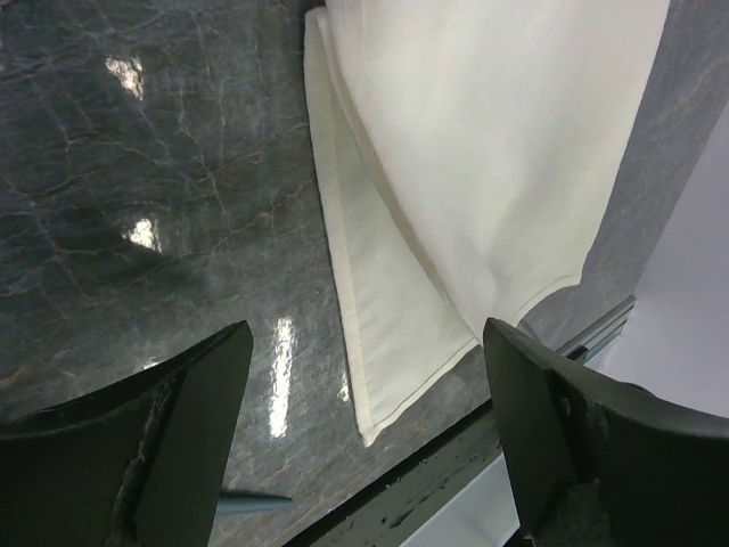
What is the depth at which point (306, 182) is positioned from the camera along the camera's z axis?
6.45 inches

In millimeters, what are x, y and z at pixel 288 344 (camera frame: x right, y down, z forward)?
(-36, 30, 196)

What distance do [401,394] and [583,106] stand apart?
211 mm

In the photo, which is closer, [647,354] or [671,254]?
[671,254]

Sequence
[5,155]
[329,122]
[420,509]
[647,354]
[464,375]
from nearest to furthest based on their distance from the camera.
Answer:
[5,155] < [329,122] < [464,375] < [420,509] < [647,354]

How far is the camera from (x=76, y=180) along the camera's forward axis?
11.3 centimetres

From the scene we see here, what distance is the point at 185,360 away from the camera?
105 millimetres

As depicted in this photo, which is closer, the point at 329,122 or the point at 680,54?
the point at 329,122

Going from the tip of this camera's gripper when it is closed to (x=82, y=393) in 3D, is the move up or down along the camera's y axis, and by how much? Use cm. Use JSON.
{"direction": "down", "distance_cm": 1.9}

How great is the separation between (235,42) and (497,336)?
114mm

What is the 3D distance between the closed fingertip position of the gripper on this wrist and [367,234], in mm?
61

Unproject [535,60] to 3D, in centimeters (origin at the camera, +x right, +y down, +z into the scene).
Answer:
(7.9, -10.3, 21.3)

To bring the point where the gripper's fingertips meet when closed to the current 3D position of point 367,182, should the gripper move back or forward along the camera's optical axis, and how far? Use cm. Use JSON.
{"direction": "forward", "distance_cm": 3.4}

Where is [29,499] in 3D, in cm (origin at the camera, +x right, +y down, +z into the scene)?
(-4.4, 2.9, 5.7)

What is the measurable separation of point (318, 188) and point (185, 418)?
99 millimetres

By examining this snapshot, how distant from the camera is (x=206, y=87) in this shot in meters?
0.124

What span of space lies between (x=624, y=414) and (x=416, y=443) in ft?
0.976

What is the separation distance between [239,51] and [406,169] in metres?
0.082

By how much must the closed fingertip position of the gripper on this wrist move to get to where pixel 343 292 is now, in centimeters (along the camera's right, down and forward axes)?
(-1.1, -1.1, 5.6)

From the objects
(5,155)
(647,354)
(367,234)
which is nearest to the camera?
(5,155)

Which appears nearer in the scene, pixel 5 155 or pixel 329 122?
pixel 5 155

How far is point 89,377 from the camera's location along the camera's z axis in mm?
139

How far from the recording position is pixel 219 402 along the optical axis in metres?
0.116

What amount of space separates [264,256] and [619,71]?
24.4 centimetres

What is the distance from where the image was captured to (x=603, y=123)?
0.289 meters

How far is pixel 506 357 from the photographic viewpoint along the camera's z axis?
125 mm

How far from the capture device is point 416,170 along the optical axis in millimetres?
191
